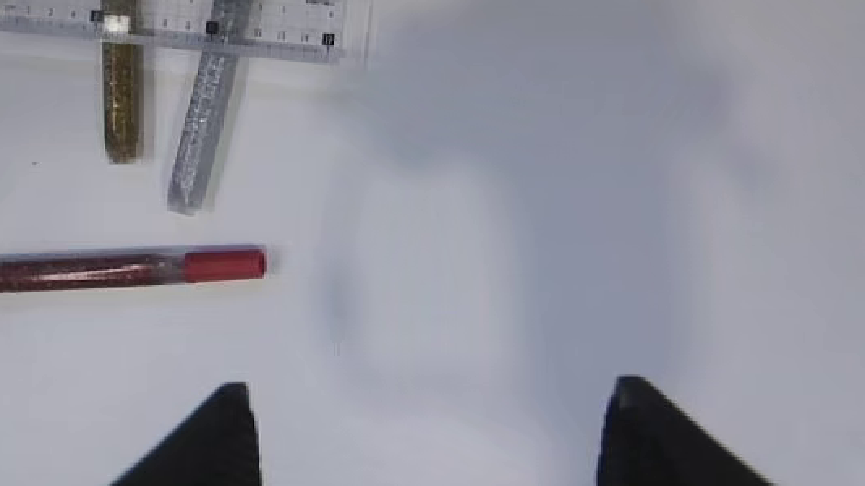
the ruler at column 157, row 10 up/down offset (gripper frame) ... Up: 1.8 centimeters
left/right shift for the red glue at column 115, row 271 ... Left: 13.2 centimeters
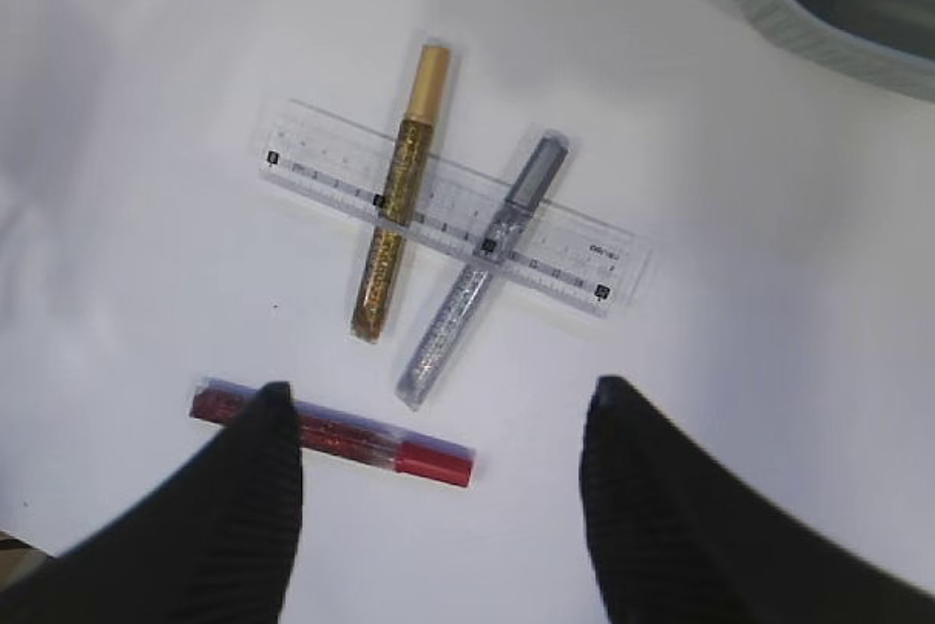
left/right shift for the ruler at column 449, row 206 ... Right: 0.9 centimeters
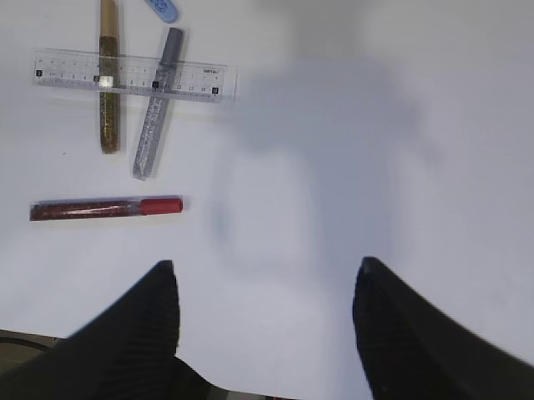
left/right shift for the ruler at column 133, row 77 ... Left: 10.7 centimeters
